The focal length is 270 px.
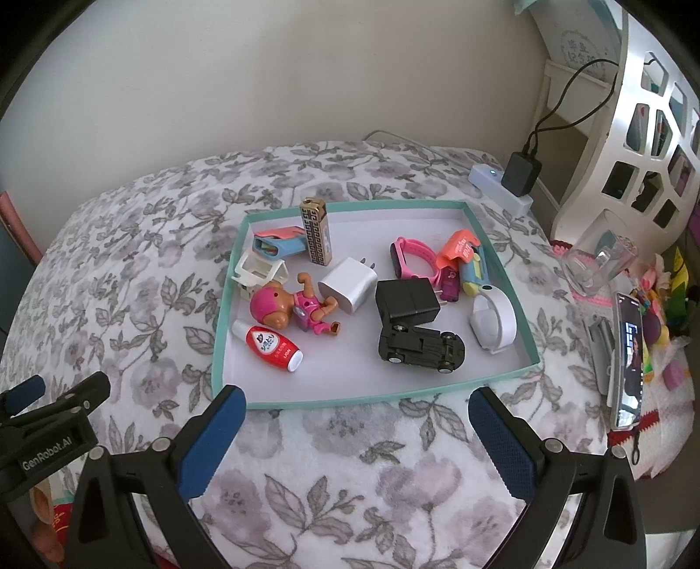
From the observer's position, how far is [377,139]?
491 millimetres

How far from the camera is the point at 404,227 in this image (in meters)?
0.33

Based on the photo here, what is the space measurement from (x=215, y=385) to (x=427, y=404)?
181 millimetres

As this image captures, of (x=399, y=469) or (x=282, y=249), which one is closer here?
(x=399, y=469)

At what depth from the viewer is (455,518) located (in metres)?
0.16

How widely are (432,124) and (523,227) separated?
1.011 ft

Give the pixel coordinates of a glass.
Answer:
(600, 263)

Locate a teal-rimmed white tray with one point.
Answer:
(527,350)

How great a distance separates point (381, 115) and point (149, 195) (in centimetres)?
52.7

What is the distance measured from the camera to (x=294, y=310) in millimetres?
228

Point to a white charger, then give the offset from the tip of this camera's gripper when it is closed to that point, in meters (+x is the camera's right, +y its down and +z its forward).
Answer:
(348, 285), offset (-0.007, -0.058, 0.116)

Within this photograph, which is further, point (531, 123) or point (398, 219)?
point (531, 123)

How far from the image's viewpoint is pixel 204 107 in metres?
0.40

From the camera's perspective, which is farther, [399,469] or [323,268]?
[323,268]

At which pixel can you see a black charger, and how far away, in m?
[407, 300], 0.234 m

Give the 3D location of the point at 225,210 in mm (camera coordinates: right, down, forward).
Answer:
(-199, -150, 361)

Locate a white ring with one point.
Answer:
(495,322)

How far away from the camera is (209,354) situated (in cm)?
24.1

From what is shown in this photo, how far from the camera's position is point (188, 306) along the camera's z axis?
0.890 feet

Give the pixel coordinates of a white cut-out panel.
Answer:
[648,114]

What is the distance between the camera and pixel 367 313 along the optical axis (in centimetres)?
26.1

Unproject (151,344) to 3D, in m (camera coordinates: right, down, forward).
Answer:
(-0.235, 0.042, 0.245)

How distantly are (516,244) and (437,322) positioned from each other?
0.19m
